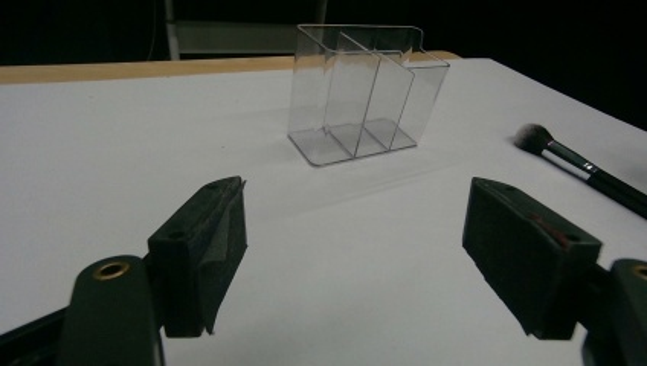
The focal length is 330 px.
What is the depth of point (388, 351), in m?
0.17
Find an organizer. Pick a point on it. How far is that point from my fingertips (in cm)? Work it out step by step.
Where the fingertips would meet: pixel (352, 205), depth ≈ 11.4 cm
Organizer: pixel (366, 78), depth ≈ 25.3 cm
Forward = object depth - fingertip depth = 25.3 - 11.4 = 13.9 cm
Right of the fingertips ≈ 2.3 cm
Down from the fingertips ≈ -8.8 cm
Straight-line distance = sqrt(forward^2 + right^2 + down^2) = sqrt(13.9^2 + 2.3^2 + (-8.8)^2) = 16.6 cm
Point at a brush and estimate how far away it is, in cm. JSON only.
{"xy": [536, 141], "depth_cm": 36.5}
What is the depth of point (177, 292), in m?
0.07
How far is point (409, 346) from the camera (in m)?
0.18
